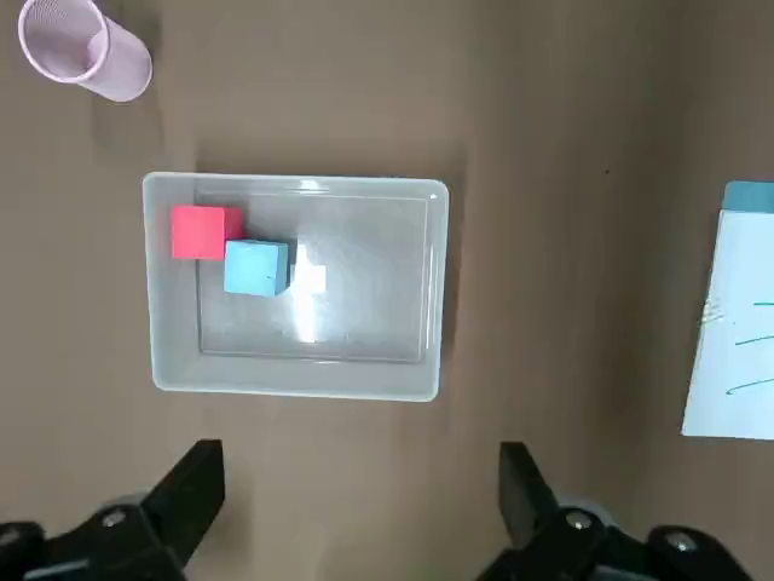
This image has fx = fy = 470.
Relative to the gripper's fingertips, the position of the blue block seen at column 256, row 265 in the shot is higher.
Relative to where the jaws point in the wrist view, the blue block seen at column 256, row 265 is 3.8cm up.
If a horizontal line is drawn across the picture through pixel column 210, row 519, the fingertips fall above it.
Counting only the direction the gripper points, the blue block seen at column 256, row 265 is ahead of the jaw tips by 39.3cm.
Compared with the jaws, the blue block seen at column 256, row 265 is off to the left.
